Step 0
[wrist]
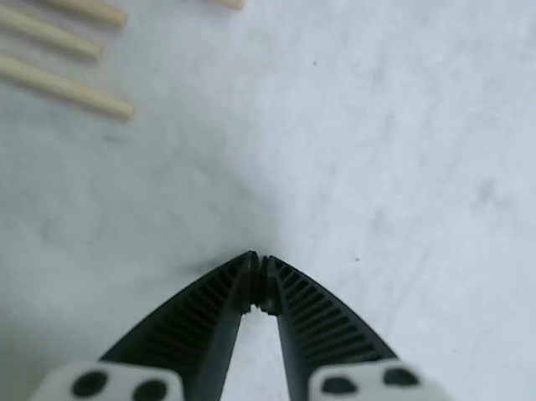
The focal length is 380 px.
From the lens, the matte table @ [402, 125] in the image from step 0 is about 13.1 cm away.
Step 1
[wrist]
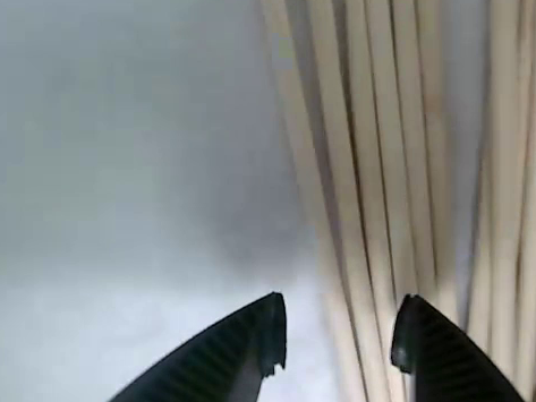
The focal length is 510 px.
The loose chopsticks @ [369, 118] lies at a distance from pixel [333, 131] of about 1.1 cm.
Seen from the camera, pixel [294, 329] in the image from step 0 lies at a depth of 9.4 cm.
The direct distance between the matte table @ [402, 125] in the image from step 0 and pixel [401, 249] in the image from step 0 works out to 4.7 cm.
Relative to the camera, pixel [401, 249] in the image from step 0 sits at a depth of 14.4 cm.
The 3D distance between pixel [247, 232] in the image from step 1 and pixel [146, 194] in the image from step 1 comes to 3.0 cm.
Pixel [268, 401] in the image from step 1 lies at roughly 16.1 cm from the camera.
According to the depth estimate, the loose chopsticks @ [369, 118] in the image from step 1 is 14.0 cm from the camera.
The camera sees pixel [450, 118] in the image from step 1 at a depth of 14.5 cm.
